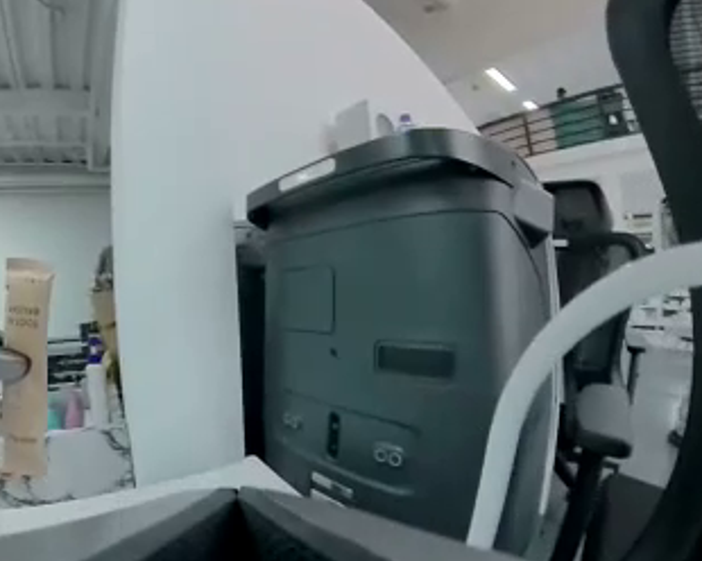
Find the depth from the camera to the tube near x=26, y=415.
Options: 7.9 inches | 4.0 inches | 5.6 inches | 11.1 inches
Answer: 7.9 inches
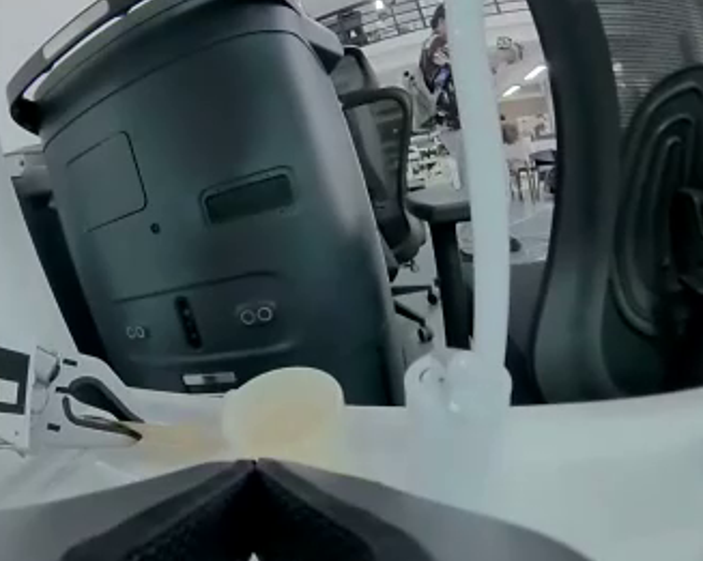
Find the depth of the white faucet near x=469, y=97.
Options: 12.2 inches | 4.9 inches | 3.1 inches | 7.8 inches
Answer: 4.9 inches
